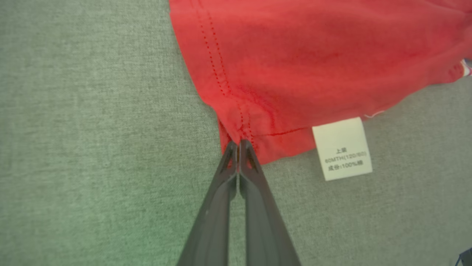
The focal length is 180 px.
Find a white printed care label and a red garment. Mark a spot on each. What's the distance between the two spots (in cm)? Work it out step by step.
White printed care label: at (340, 136), depth ≈ 10.5 cm
Red garment: at (302, 64), depth ≈ 11.5 cm
Difference in the image plane ≈ 5.1 cm
Depth difference = 11.5 − 10.5 = 1.0 cm
Straight-line distance = √(difference in the image plane² + depth difference²) = √(5.1² + 1.0²) = 5.2 cm
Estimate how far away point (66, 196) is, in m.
0.086
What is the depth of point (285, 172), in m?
0.109
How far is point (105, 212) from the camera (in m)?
0.089
